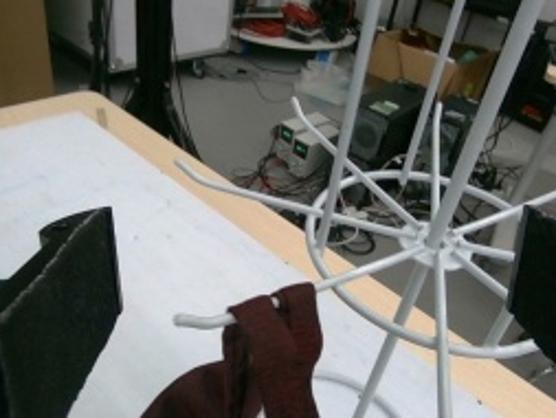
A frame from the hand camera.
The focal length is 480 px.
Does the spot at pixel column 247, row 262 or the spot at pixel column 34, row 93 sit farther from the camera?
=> the spot at pixel column 34, row 93
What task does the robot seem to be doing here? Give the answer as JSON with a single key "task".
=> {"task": "hanging a cloth item on a rack or taking it off"}
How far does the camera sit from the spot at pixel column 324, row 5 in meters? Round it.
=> 3.3 meters
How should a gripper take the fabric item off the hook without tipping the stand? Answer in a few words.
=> Slide it gently off the arm's tip
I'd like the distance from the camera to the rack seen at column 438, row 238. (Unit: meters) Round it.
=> 0.2 meters
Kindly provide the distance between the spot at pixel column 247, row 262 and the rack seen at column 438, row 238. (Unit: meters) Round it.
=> 0.3 meters
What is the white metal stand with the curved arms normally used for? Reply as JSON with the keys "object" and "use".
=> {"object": "white metal stand with curved arms", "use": "hanging things up"}
